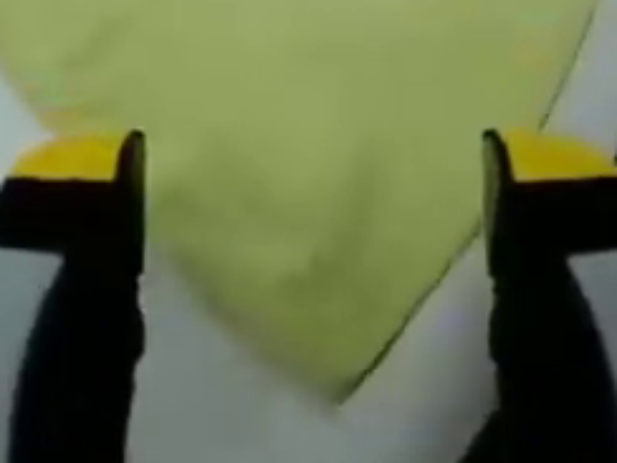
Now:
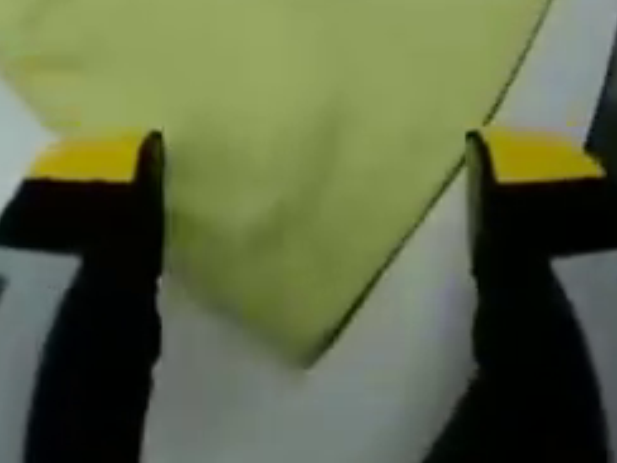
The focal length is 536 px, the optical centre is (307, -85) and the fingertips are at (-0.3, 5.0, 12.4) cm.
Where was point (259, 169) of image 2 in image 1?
[294, 216]
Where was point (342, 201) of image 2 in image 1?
[379, 250]
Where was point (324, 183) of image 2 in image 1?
[358, 230]
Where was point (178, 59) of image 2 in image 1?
[216, 107]
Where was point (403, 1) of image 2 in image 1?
[434, 56]
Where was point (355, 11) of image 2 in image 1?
[388, 65]
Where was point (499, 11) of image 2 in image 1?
[522, 69]
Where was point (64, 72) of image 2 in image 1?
[106, 117]
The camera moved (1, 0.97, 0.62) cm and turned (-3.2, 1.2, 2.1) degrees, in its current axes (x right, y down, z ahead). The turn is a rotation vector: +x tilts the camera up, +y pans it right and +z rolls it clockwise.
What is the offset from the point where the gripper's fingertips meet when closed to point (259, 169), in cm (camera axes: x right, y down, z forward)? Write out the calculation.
Match in image 1: (294, 216)
Lens distortion: too large to triangulate
Depth by eye: about 13.5 cm
Right of the camera: about -1.3 cm
Down from the camera: about 7.0 cm
From the fingertips = (right, down, depth) - fingertips = (-1.3, 7.0, 13.5) - (-0.3, 5.0, 12.4) = (-1.0, 2.0, 1.1) cm
Between the fingers? no
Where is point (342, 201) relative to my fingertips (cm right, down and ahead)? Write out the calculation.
Match in image 1: (379, 250)
Lens distortion: too large to triangulate
Depth by eye: about 13.2 cm
Right of the camera: about 1.0 cm
Down from the camera: about 7.8 cm
From the fingertips = (right, down, depth) - fingertips = (1.0, 7.8, 13.2) - (-0.3, 5.0, 12.4) = (1.3, 2.8, 0.8) cm
Between the fingers? no
